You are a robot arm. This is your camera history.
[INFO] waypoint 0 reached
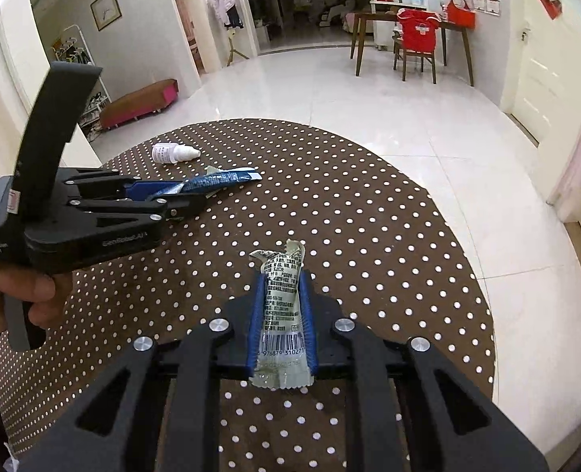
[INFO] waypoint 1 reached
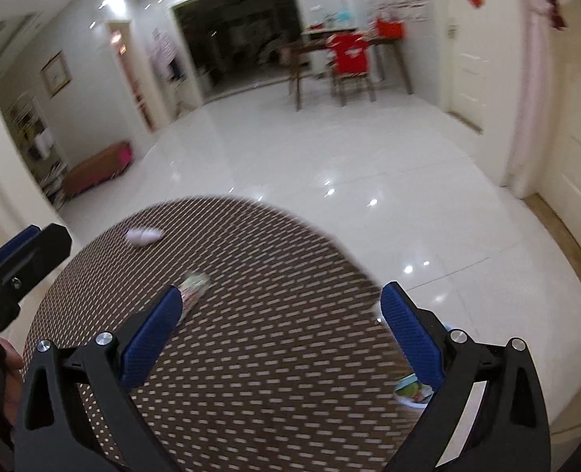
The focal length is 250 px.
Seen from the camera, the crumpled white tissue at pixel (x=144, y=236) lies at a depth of 296 mm.
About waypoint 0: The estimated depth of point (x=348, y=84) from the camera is 2026 mm.
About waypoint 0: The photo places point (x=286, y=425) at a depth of 97 mm.
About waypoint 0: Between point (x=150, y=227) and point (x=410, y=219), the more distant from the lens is point (x=410, y=219).
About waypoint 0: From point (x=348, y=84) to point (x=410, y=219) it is 2397 mm.
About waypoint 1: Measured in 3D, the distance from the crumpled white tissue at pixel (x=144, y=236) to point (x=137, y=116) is 3273 mm.
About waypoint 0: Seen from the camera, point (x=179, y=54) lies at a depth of 2208 mm.
